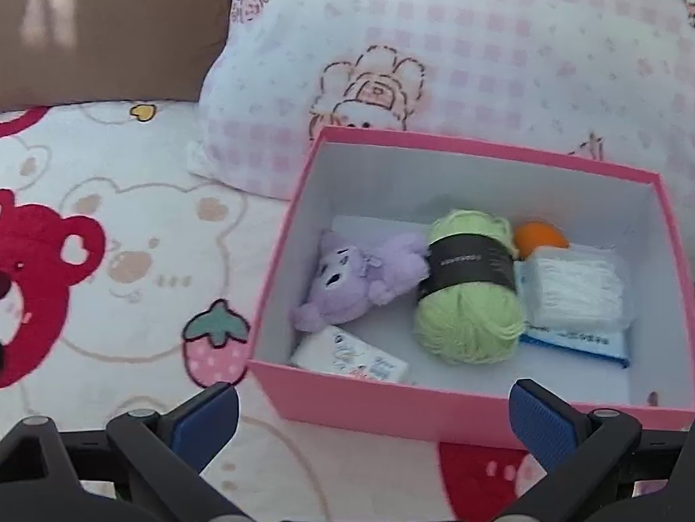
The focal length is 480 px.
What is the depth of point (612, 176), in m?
0.354
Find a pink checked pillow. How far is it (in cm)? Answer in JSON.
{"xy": [508, 4], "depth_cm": 36.3}
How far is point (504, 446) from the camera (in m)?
0.330
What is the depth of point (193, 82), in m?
0.516
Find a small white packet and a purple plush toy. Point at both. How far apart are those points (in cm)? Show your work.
Small white packet: at (350, 358), depth ≈ 35.3 cm
Purple plush toy: at (355, 278), depth ≈ 36.0 cm
Gap in the image plane ≈ 5.9 cm
Depth gap = 36.0 - 35.3 = 0.7 cm
Distance = √(gap in the image plane² + depth gap²) = √(5.9² + 0.7²) = 5.9 cm
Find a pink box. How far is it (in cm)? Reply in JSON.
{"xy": [480, 417], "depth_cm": 28.0}
